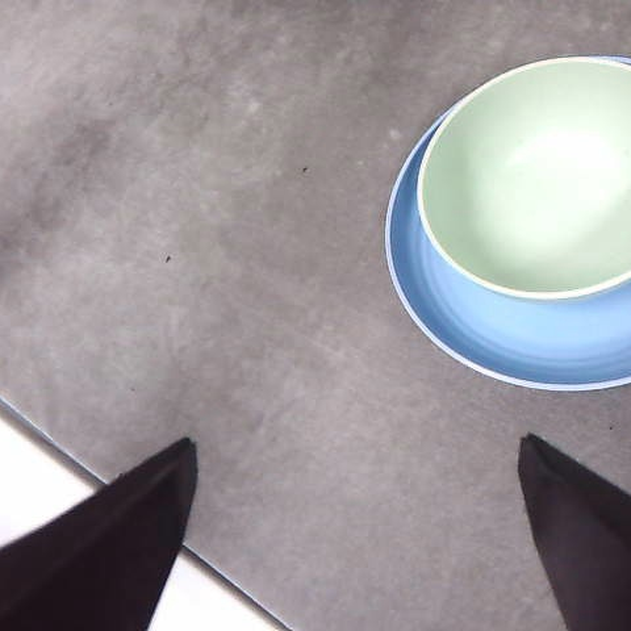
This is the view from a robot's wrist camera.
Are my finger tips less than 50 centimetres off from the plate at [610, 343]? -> yes
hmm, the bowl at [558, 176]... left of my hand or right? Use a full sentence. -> Measured against the claw, the bowl at [558, 176] lies right.
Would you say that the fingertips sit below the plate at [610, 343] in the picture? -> Yes.
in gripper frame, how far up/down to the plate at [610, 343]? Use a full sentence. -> For the arm to point straight at the plate at [610, 343], its up/down shift in gripper coordinates is 5.7 centimetres down.
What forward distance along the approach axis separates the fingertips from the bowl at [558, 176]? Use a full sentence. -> The axial distance from the jaws to the bowl at [558, 176] is 26.4 centimetres.
